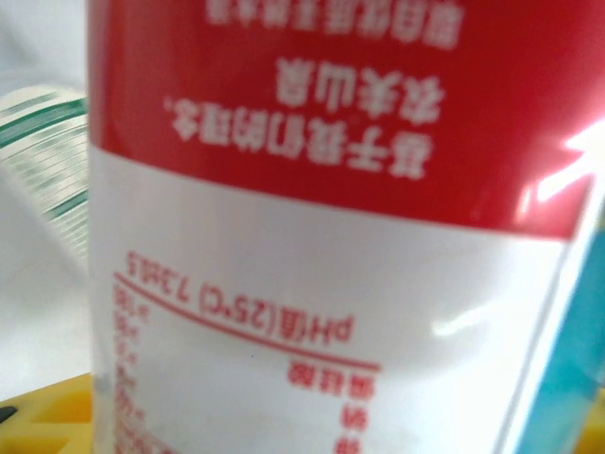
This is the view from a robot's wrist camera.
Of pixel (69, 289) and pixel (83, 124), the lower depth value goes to pixel (83, 124).
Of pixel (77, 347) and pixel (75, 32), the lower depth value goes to pixel (77, 347).
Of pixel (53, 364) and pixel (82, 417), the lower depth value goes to pixel (82, 417).
